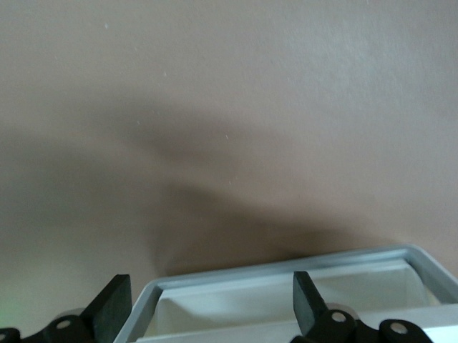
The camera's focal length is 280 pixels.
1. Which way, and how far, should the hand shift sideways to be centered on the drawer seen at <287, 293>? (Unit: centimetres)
right 6.4
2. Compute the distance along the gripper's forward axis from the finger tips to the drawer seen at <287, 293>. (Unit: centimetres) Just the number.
9.7
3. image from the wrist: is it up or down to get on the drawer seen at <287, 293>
down
